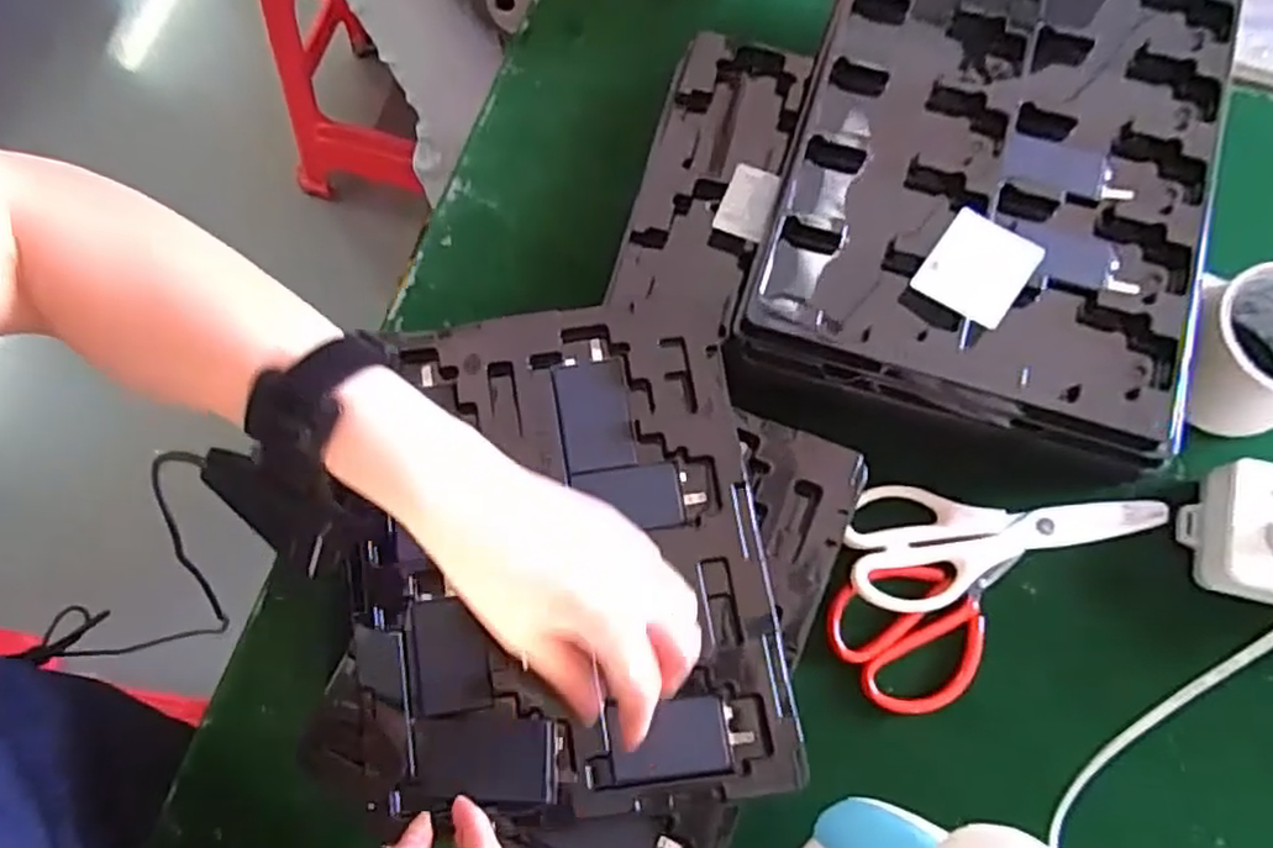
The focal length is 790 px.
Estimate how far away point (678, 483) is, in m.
0.420
